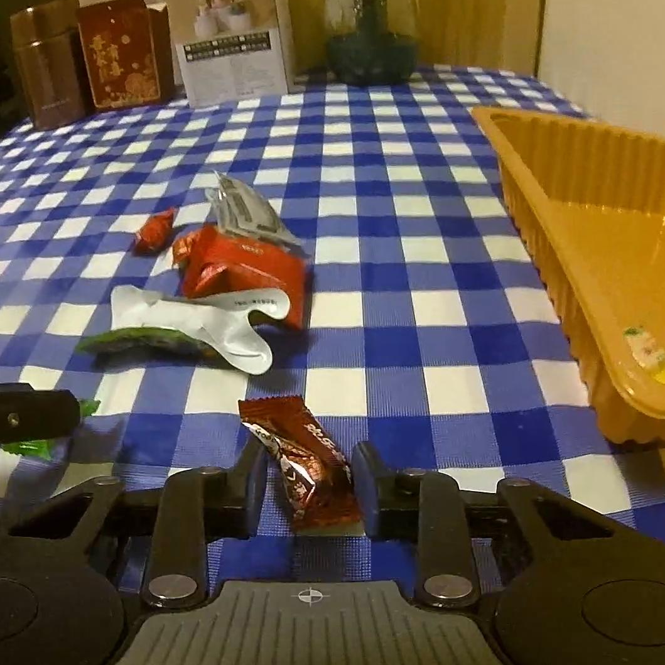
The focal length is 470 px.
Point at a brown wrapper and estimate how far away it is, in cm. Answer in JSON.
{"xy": [316, 472], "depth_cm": 13.4}
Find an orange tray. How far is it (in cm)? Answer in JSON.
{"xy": [637, 233], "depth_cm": 29.2}
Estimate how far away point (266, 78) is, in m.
0.529
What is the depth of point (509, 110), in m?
0.300
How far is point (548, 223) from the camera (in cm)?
18.7
